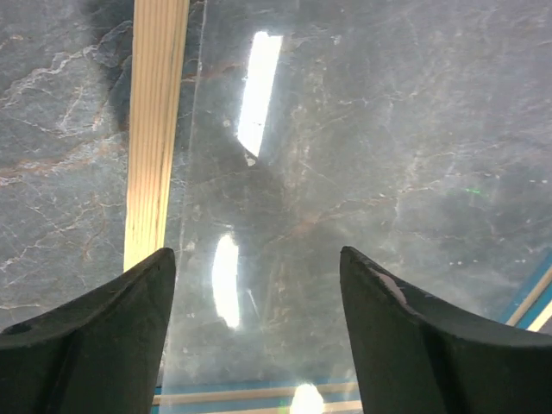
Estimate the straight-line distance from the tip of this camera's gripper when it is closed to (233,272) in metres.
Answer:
0.09

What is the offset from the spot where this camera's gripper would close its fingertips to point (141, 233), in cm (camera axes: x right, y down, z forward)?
(-5.9, -0.6, 3.2)

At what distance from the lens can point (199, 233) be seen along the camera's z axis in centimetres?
21.1

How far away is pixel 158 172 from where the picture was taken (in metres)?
0.17

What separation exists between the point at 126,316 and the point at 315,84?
13.6 centimetres

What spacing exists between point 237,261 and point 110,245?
7.4 cm

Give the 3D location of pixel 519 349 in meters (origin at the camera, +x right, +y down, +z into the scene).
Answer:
(0.030, 0.018, 0.047)

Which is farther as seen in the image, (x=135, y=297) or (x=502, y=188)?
(x=502, y=188)

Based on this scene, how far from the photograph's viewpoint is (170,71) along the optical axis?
0.15 m

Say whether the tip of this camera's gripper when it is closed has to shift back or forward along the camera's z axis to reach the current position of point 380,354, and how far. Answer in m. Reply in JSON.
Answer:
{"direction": "back", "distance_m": 0.049}

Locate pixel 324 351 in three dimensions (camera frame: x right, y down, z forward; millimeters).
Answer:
(39, 117, 303)

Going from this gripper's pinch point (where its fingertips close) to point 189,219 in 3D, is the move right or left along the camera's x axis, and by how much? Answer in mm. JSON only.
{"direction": "left", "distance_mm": 40}

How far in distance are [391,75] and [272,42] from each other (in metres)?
0.06

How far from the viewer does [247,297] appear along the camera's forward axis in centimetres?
24.9

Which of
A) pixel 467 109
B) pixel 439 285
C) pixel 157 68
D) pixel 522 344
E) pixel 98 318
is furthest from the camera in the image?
pixel 439 285

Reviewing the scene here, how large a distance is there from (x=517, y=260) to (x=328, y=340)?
161 mm

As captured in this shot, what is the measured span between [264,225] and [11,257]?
5.43 inches

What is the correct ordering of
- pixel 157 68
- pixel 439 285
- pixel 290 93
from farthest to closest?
1. pixel 439 285
2. pixel 290 93
3. pixel 157 68

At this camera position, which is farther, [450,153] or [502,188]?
[502,188]

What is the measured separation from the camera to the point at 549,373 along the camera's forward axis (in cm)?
4.7

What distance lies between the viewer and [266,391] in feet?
1.04

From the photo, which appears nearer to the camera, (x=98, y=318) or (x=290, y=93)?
(x=98, y=318)

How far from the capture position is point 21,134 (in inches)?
6.33

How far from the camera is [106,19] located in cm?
14.6

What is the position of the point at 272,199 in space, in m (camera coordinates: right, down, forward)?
(-0.002, -0.004, 0.211)

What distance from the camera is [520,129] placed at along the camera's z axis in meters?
0.23

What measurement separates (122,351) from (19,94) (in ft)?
0.41
